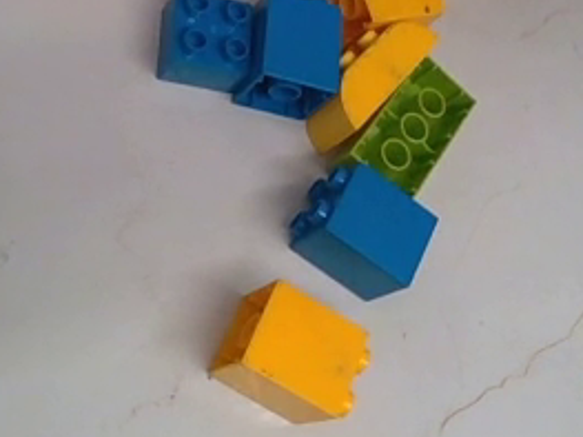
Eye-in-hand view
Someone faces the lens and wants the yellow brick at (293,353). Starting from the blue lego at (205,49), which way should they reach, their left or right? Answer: Left.
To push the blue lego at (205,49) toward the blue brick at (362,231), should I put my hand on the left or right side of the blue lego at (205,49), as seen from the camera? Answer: Left.
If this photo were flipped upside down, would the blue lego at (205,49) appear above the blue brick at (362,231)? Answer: No.
